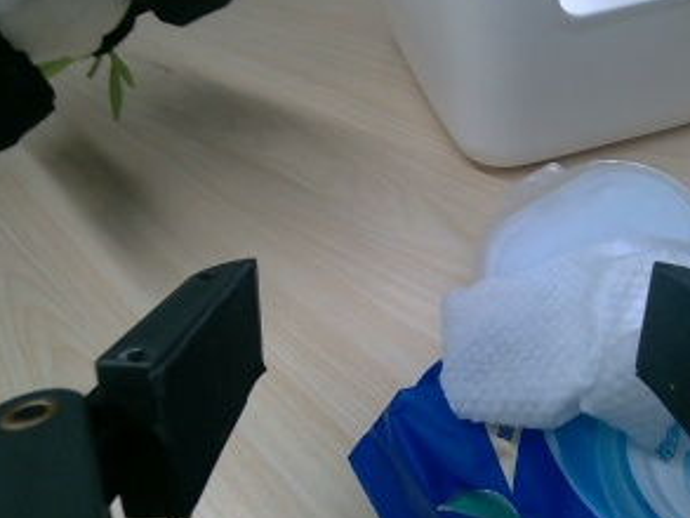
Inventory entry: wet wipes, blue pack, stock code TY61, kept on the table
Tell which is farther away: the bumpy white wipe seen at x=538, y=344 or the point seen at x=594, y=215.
The point seen at x=594, y=215

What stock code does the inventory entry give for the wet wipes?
TY61

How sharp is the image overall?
Slightly soft and grainy

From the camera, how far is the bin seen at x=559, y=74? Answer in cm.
Roughly 23.3 cm

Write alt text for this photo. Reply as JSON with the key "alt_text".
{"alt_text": "Dark gripper jaws above a light wood-grain surface, with a blue pack, a white textured wipe and a white container on the right"}

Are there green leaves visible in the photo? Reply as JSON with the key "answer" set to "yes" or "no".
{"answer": "yes"}

